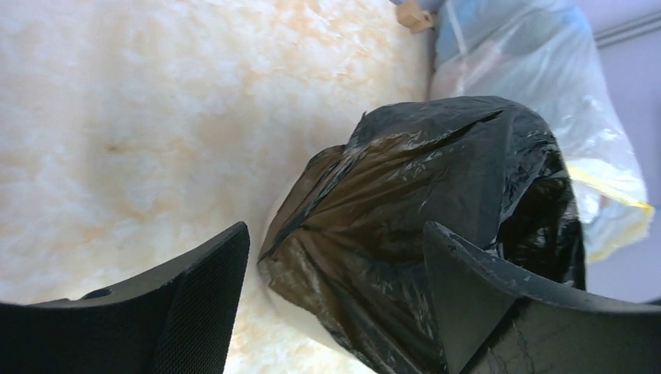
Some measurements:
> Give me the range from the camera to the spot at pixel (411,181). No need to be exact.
Approx. 8 in.
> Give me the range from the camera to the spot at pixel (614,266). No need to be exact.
Approx. 30 in.
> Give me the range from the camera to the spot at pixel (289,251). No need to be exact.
Approx. 9 in.
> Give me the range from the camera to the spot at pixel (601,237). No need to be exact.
Approx. 20 in.
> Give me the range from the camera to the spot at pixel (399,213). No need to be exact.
Approx. 8 in.
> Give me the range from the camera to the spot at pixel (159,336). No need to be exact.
Approx. 3 in.
